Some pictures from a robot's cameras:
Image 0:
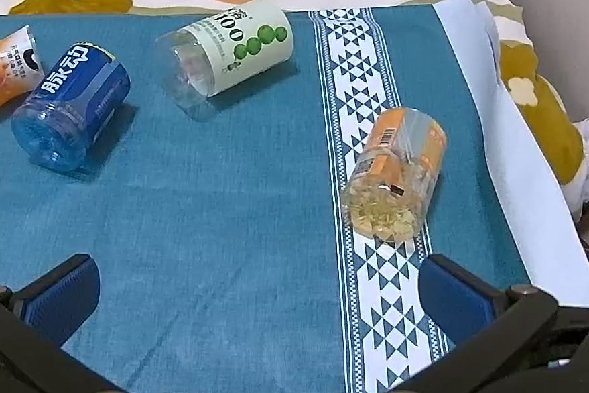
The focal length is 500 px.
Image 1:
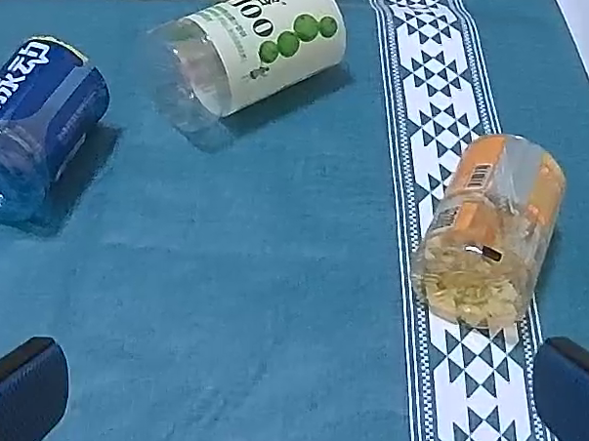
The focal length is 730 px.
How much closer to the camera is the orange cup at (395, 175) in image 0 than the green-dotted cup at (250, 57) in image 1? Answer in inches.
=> 3.3 inches
